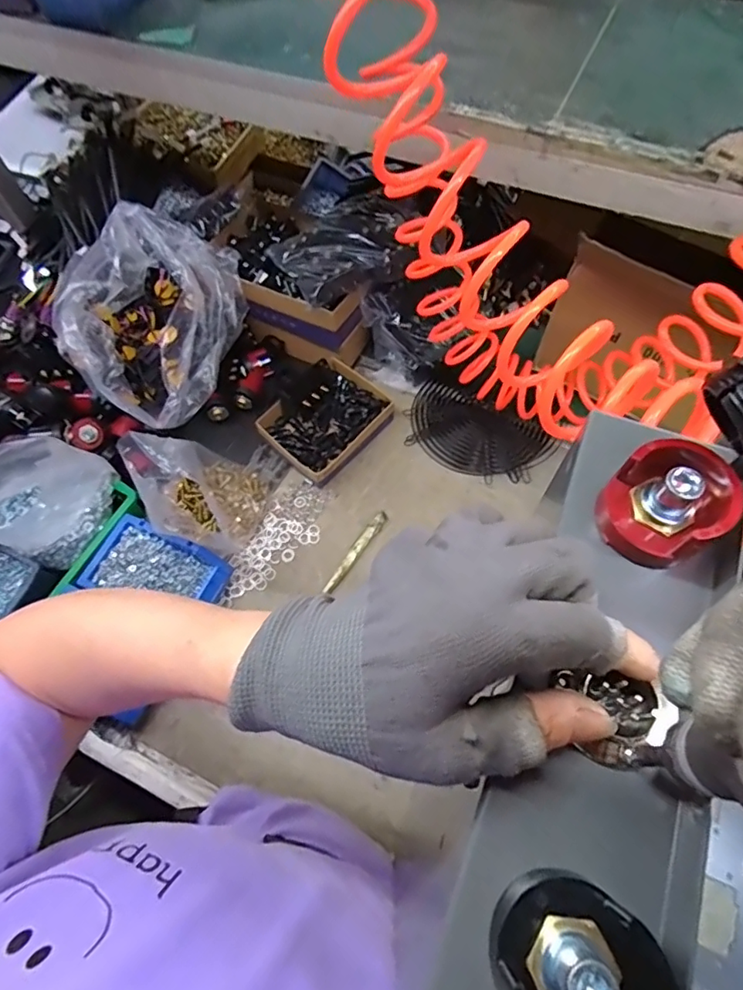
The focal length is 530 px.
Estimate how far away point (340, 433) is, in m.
0.78
